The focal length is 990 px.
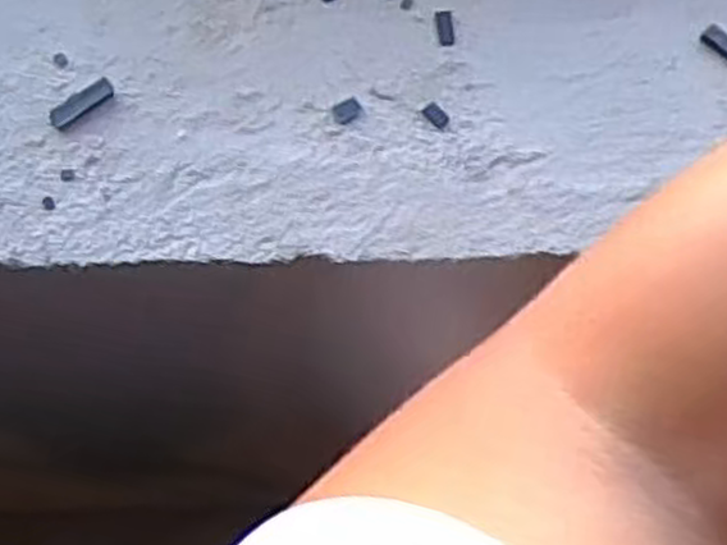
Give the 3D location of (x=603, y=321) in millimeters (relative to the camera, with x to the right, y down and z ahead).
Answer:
(49, 9, 224)

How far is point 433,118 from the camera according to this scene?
446 millimetres

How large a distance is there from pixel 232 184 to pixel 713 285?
0.793ft

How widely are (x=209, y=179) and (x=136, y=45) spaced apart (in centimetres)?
7.3

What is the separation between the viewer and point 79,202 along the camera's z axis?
16.09 inches

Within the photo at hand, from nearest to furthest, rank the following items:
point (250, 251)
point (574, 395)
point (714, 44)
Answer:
point (574, 395) → point (250, 251) → point (714, 44)

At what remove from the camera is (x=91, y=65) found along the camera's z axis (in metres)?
0.425

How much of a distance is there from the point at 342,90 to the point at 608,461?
263 mm

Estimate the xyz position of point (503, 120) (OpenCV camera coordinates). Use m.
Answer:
(0.061, -0.068, 0.450)

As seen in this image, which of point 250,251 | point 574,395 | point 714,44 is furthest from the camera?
point 714,44

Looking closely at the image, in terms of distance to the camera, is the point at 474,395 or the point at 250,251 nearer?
the point at 474,395

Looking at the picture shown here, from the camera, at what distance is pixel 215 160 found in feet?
1.387

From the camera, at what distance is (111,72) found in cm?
42.4

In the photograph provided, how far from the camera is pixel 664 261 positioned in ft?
0.737

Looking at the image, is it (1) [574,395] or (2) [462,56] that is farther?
(2) [462,56]

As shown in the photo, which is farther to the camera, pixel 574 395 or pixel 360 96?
pixel 360 96

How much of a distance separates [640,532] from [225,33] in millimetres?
300

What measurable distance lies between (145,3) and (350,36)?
96 mm

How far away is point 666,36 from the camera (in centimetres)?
47.1

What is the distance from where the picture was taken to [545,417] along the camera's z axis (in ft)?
0.723

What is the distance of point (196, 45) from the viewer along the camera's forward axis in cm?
43.6

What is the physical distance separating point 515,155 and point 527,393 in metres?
0.236

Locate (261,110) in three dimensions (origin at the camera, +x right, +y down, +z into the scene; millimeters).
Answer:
(-45, -72, 435)
